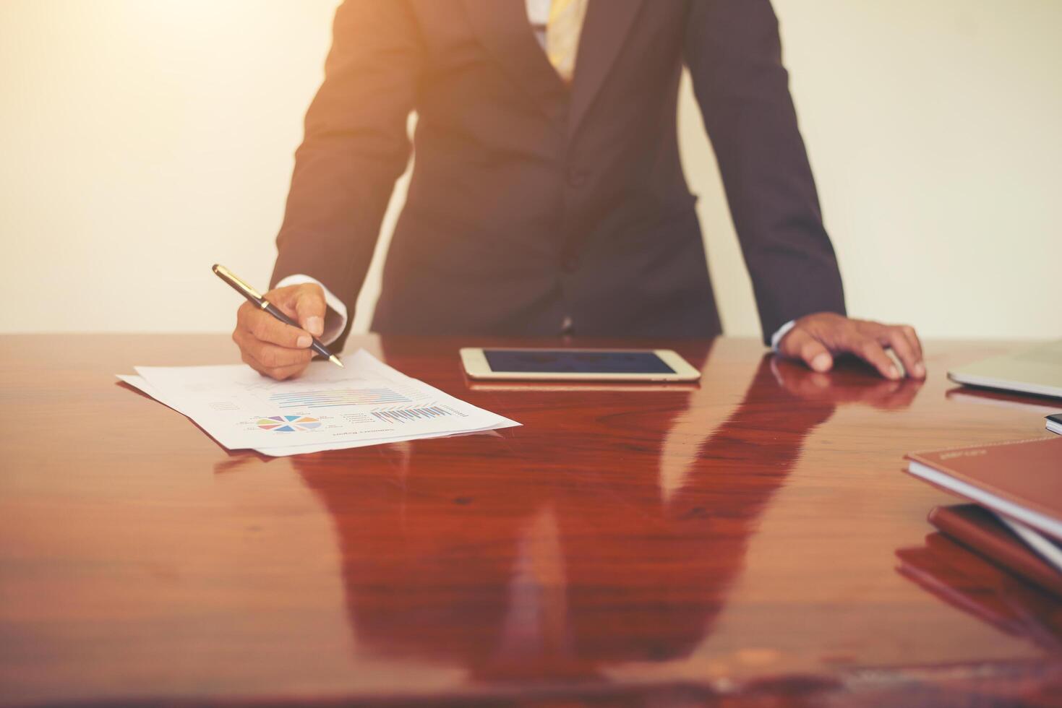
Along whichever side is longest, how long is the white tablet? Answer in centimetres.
19.5 cm
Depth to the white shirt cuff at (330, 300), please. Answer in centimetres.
102.8 cm
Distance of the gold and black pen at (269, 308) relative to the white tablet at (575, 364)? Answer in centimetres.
25.0 cm
